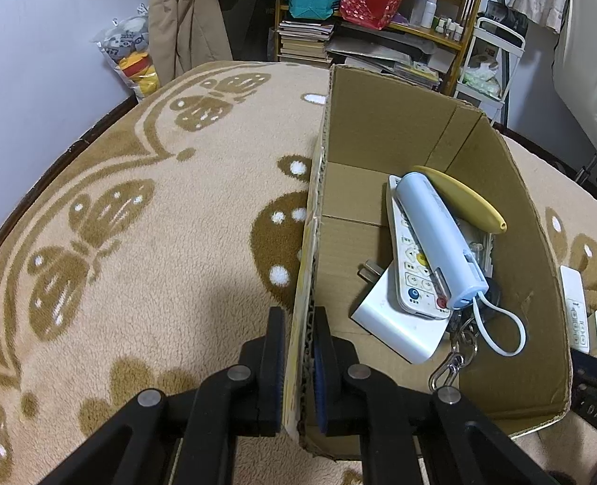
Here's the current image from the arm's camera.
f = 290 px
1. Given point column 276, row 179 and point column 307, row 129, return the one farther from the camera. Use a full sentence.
When point column 276, row 179 and point column 307, row 129 are compared by camera distance, the farther is point column 307, row 129.
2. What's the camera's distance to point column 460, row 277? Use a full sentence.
Along the camera's viewing axis, point column 460, row 277 is 15.7 centimeters out.
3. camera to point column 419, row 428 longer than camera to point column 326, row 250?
no
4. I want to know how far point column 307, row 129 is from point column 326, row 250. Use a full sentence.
In the real scene, point column 307, row 129 and point column 326, row 250 are separated by 17.1 centimeters, point to point.
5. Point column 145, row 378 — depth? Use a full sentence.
The distance from the camera to point column 145, row 378 is 16.9 centimeters.
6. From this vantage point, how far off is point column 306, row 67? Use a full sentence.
From where the picture was taken, point column 306, row 67 is about 45.5 centimeters away.
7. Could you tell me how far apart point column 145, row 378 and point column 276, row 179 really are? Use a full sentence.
distance from point column 145, row 378 to point column 276, row 179 is roughly 20.8 centimeters
